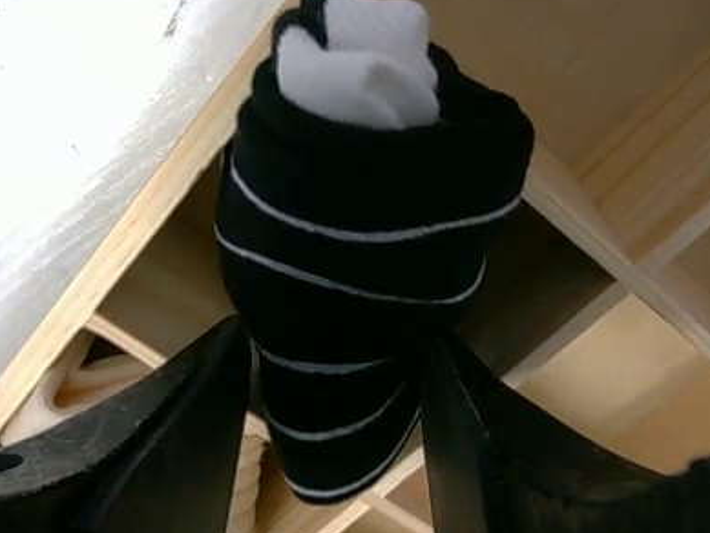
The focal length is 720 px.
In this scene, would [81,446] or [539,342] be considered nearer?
[81,446]

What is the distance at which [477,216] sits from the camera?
10.7 centimetres

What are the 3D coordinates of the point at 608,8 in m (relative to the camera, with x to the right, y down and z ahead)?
(0.057, -0.058, 0.159)

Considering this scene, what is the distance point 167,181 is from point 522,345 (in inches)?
3.02

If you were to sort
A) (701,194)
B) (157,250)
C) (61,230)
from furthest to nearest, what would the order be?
(61,230)
(157,250)
(701,194)

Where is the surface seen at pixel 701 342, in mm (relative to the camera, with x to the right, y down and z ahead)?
(68, 15, 140)

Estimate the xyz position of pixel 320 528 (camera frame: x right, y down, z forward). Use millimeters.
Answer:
(-8, 62, 170)

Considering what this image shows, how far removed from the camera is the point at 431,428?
121 mm

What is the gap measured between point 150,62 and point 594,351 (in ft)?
0.463

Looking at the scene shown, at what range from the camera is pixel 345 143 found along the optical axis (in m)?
0.097

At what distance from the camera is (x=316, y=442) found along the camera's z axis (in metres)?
0.137

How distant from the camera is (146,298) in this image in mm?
154

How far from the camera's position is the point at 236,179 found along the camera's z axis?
0.110 meters

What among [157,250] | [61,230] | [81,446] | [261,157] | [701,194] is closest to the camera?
[81,446]

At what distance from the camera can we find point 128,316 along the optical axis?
0.483 feet

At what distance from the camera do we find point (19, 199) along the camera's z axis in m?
0.190

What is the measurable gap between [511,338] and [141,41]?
0.360 ft

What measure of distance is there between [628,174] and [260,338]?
8.7 centimetres

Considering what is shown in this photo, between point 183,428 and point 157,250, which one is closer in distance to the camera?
point 183,428

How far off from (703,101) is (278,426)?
10.9 cm

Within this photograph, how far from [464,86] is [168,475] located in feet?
0.215

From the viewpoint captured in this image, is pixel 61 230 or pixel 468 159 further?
pixel 61 230

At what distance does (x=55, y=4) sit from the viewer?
0.165 metres
